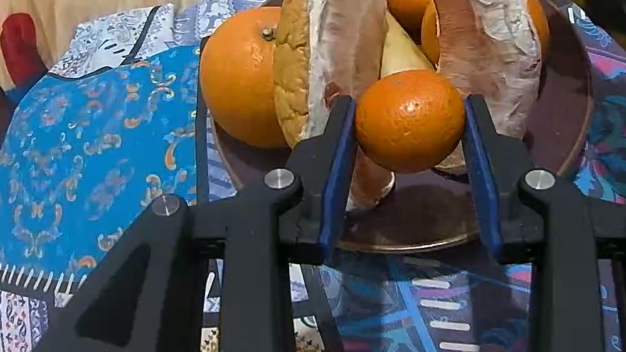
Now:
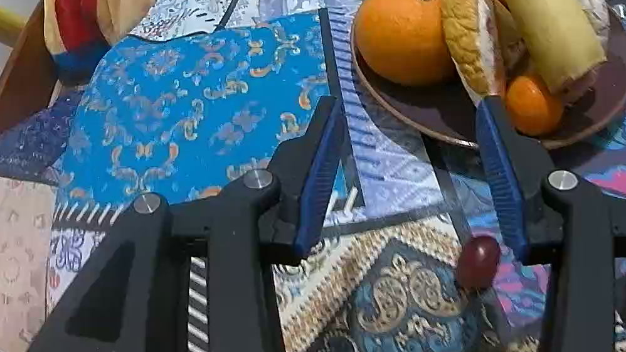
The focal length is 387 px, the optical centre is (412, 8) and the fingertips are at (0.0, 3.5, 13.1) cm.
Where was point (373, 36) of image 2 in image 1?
[213, 88]
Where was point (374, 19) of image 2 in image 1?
[212, 68]
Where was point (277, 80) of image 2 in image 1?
[147, 132]
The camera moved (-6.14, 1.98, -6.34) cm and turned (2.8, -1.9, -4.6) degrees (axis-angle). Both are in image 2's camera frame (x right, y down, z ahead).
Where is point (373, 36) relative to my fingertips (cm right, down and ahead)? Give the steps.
In image 1: (213, 88)
Lens distortion: too large to triangulate
Depth by eye ≈ 20.6 cm
Right of the camera = (x − centre x) × depth / focal length = (373 − 412) × 20.6 / 387 = -2.1 cm
Down from the camera = (y − centre y) × depth / focal length = (36 − 8) × 20.6 / 387 = 1.5 cm
From the fingertips = (right, down, depth) − fingertips = (-2.1, 1.5, 20.6) − (0.0, 3.5, 13.1) = (-2.1, -2.0, 7.5) cm
Would the fingertips close on that exact spot? no
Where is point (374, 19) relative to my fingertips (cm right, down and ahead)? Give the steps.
In image 1: (212, 68)
Lens distortion: too large to triangulate
Depth by eye ≈ 20.7 cm
Right of the camera = (x − centre x) × depth / focal length = (374 − 412) × 20.7 / 387 = -2.0 cm
Down from the camera = (y − centre y) × depth / focal length = (19 − 8) × 20.7 / 387 = 0.6 cm
From the fingertips = (right, down, depth) − fingertips = (-2.0, 0.6, 20.7) − (0.0, 3.5, 13.1) = (-2.0, -2.9, 7.6) cm
Would the fingertips close on that exact spot? no
